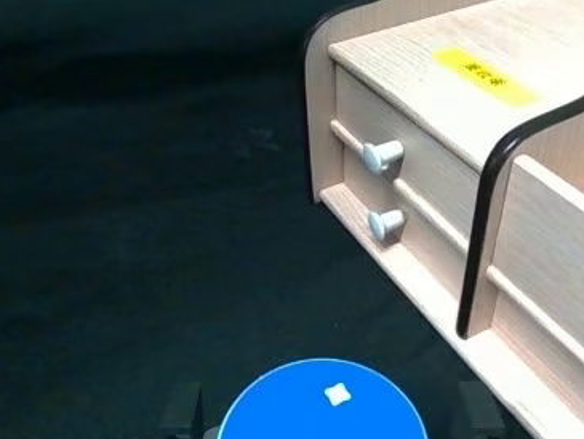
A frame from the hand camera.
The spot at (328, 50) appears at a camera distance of 11in.
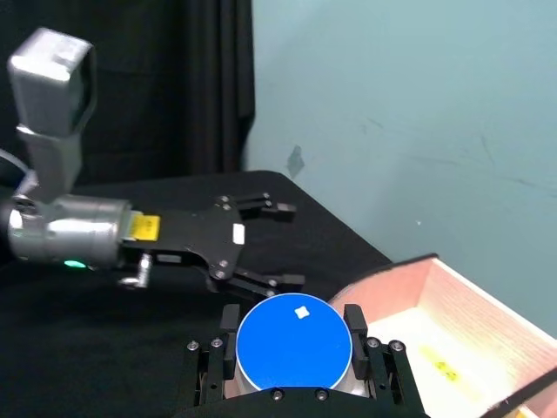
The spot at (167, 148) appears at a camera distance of 36in.
